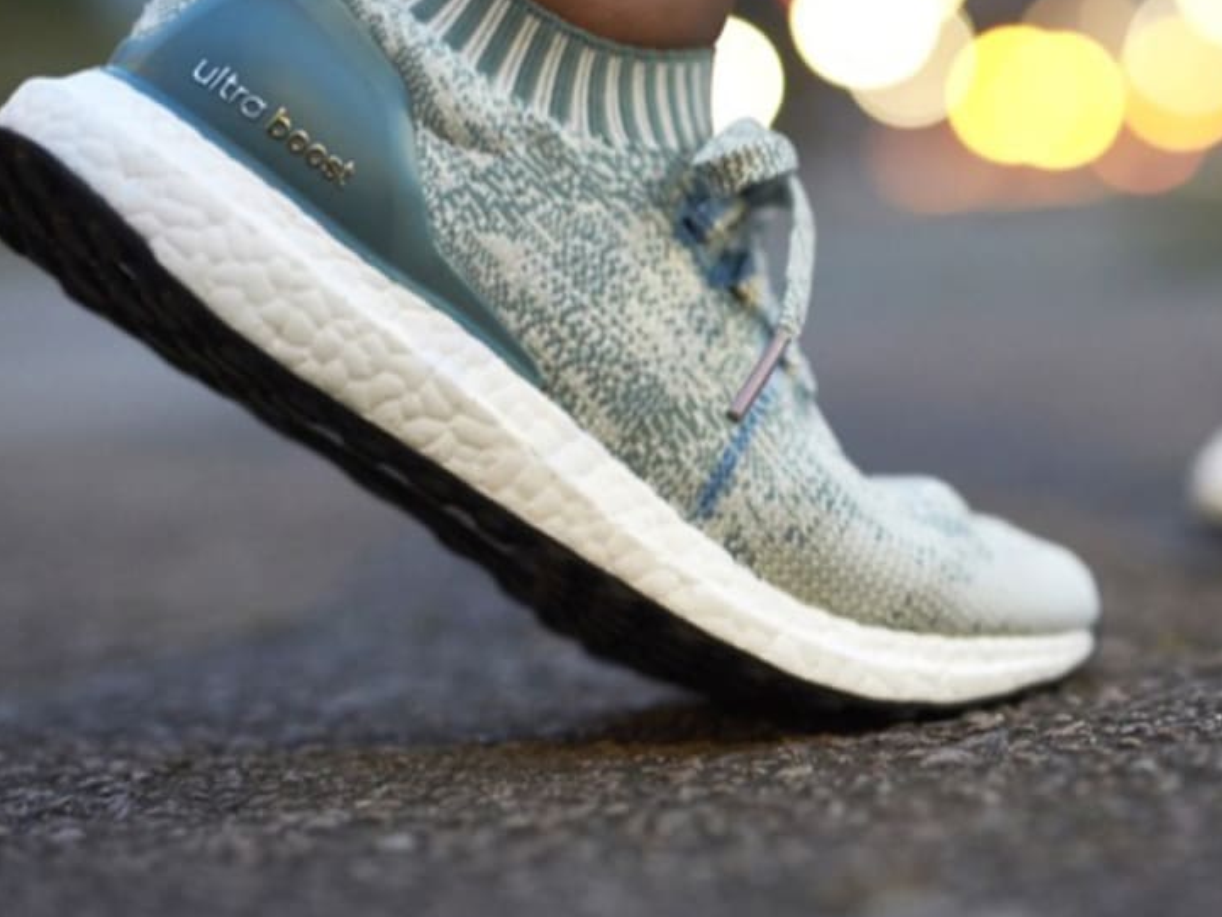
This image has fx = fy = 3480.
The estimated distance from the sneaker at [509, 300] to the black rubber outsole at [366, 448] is 45 millimetres.
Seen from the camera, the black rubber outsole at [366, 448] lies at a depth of 753 millimetres.
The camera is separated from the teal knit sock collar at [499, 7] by 778 millimetres.
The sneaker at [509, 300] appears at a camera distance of 767 millimetres.
